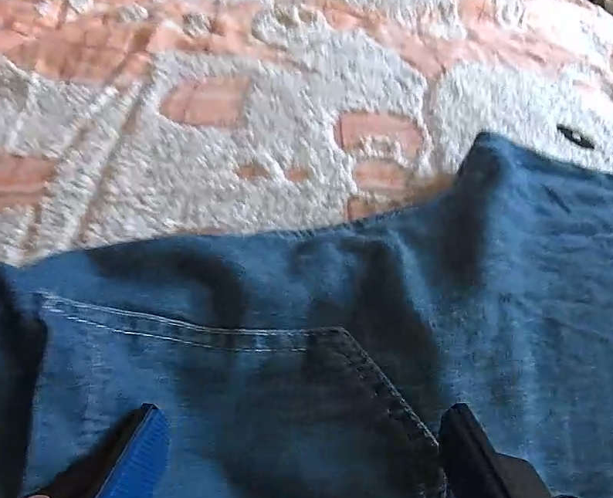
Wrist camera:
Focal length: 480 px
Compare the depth of the spot at x=282, y=439 and the spot at x=375, y=264. Which is farther? In terms of distance to the camera, between the spot at x=282, y=439 and the spot at x=375, y=264 the larger belongs to the spot at x=375, y=264.
Is the spot at x=555, y=447 nearer the camera than the spot at x=106, y=449 is? Write 1 for yes and 0 for no. 0
Say which is nearer to the lens: the spot at x=138, y=172 or the spot at x=196, y=440. Looking at the spot at x=138, y=172 and the spot at x=196, y=440, what sits nearer the lens is the spot at x=196, y=440.
Distance of the spot at x=555, y=447 relative to the spot at x=138, y=172? Roughly is fine. Straight-line distance, the spot at x=138, y=172 to the spot at x=555, y=447: 20 cm.
